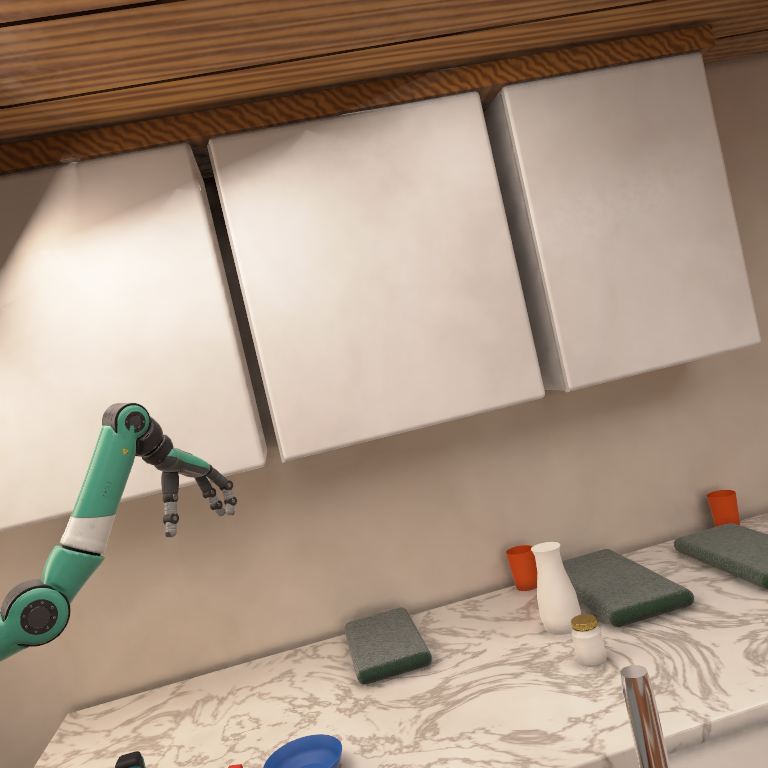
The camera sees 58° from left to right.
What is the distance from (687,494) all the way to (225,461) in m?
1.677

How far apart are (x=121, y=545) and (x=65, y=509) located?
41.9 cm

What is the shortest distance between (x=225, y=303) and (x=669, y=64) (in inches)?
60.12

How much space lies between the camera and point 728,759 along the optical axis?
1362 mm

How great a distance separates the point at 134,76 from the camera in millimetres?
1658

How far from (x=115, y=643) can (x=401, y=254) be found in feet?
5.055

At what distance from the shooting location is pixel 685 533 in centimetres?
254.7

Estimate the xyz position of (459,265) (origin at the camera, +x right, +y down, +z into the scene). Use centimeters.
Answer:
(22.1, -34.6, 203.6)

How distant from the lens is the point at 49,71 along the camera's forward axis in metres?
1.545

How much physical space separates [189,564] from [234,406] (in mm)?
669

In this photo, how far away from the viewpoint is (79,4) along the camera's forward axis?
1325 millimetres

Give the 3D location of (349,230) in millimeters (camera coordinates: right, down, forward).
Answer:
(-98, -438, 1987)

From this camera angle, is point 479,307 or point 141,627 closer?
point 479,307

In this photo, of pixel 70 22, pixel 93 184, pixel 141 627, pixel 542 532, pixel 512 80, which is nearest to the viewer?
pixel 70 22

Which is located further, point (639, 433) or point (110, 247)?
point (639, 433)

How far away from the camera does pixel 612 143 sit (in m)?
2.104

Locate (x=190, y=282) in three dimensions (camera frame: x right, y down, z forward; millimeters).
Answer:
(-534, -280, 1922)

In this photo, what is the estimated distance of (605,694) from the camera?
63.57 inches

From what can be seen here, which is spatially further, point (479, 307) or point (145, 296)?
point (479, 307)

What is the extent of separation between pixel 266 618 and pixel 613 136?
1.889 metres

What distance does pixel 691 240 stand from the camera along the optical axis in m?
2.144

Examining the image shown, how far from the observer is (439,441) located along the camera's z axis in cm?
240.8

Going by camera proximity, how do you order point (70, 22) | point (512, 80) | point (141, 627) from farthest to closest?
point (141, 627) → point (512, 80) → point (70, 22)
